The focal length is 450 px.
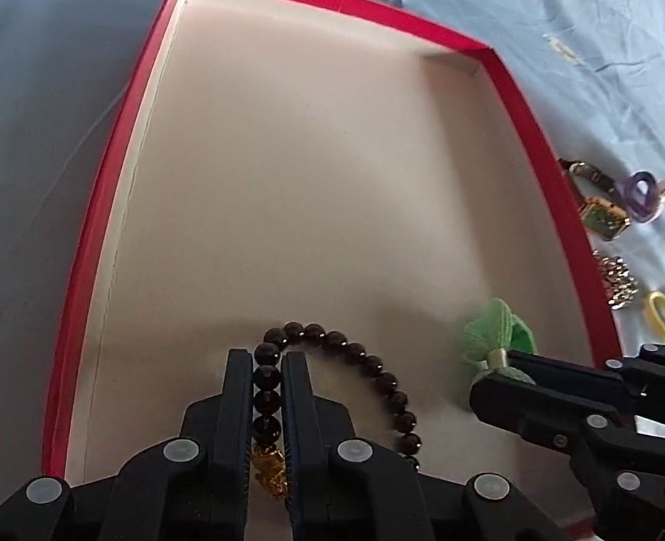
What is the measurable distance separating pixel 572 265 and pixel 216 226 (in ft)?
0.555

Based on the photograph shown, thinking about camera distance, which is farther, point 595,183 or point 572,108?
point 572,108

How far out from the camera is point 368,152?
0.206 metres

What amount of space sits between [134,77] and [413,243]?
0.429ft

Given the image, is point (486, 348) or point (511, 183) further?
point (511, 183)

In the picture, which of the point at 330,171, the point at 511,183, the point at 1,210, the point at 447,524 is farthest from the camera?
the point at 511,183

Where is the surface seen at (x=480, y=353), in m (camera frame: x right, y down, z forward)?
(0.057, 0.031, 0.162)

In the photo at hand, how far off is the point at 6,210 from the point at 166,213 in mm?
63

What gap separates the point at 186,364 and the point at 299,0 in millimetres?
218

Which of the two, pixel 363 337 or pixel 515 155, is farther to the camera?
pixel 515 155

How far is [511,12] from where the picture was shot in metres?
0.366

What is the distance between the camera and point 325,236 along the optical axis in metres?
0.173

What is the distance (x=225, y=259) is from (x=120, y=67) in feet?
0.413

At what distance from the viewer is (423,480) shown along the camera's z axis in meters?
0.077

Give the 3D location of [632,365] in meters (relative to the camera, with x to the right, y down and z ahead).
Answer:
(0.118, 0.037, 0.142)

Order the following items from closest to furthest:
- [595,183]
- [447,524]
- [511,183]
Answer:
[447,524] < [511,183] < [595,183]

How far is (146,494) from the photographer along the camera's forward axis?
6.2cm

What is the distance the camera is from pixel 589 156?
11.19 inches

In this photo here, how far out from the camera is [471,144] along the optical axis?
23.9cm

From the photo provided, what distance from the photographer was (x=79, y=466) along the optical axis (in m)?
0.100

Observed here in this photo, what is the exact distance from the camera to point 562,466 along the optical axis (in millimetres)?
158

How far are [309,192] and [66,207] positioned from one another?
97 millimetres

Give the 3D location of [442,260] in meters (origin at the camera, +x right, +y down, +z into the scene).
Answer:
(0.047, -0.004, 0.188)
